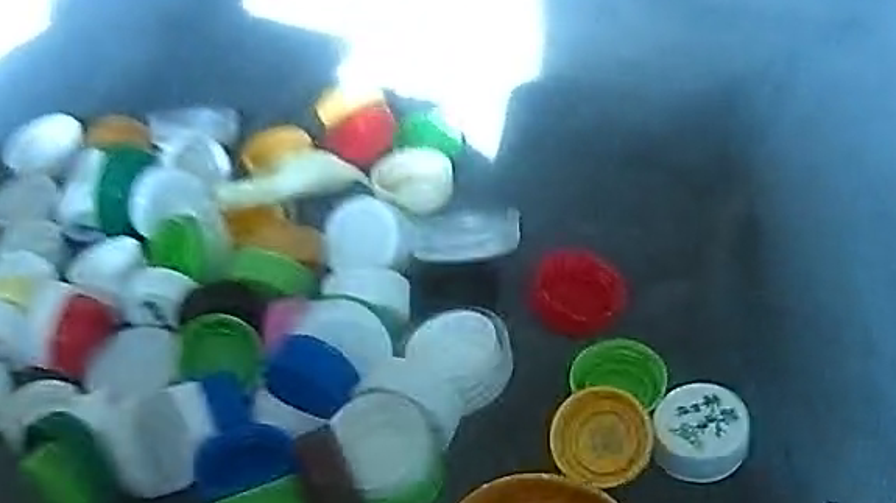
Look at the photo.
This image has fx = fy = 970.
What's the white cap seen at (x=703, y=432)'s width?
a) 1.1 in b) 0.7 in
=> a
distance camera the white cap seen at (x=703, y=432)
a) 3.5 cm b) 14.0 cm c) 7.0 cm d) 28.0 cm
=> d
